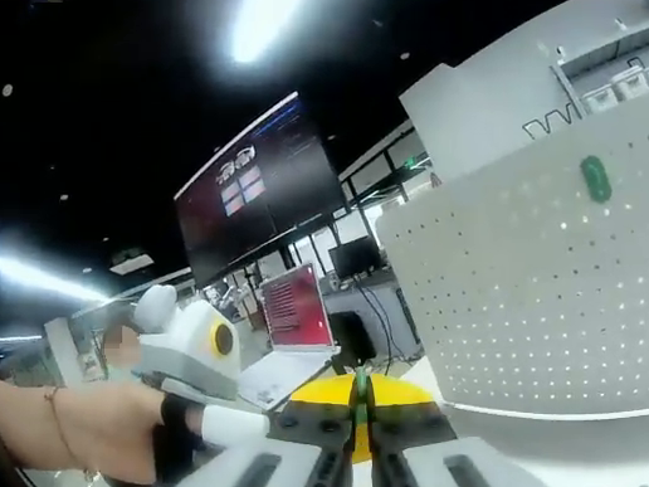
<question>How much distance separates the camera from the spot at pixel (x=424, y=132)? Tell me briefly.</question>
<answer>Roughly 2.68m from the viewpoint.</answer>
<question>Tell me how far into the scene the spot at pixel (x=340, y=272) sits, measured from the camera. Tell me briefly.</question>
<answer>Looks like 2.98m.</answer>
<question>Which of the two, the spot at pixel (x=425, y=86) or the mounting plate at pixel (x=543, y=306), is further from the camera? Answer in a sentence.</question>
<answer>The spot at pixel (x=425, y=86) lies farther out.</answer>
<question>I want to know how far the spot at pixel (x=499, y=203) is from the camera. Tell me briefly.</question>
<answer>Somewhere near 0.24m.</answer>
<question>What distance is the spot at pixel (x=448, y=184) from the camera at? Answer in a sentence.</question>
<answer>The camera is 0.29m from the spot at pixel (x=448, y=184).</answer>
